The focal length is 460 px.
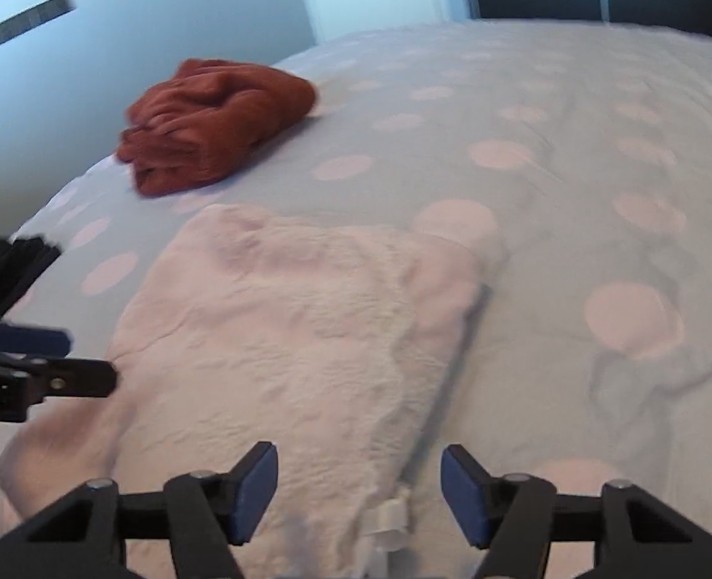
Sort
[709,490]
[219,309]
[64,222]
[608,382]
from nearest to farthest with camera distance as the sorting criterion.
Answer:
[709,490] → [608,382] → [219,309] → [64,222]

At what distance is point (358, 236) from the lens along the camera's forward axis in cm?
32.1

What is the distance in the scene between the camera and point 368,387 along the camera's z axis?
0.224 metres

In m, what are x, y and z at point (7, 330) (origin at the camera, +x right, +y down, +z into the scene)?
(-0.209, 0.018, 0.226)

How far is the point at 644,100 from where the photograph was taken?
22.91 inches

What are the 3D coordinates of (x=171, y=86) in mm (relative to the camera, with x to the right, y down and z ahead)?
(-270, -305, 616)

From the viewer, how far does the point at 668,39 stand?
959 mm

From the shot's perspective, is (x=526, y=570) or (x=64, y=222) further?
(x=64, y=222)

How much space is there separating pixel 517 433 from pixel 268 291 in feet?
0.540

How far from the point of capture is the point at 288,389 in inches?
8.94

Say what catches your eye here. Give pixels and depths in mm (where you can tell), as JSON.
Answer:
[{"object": "white tag", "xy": [392, 523]}, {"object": "pink garment", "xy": [306, 346], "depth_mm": 247}]

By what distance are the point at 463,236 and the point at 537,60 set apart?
0.680 m

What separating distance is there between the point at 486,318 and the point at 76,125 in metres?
1.856

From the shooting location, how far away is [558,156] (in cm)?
46.4

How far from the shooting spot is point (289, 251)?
0.307m

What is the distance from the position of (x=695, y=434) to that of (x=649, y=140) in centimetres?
41.7

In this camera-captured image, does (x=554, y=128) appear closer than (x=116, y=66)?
Yes

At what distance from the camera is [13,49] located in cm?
123.0
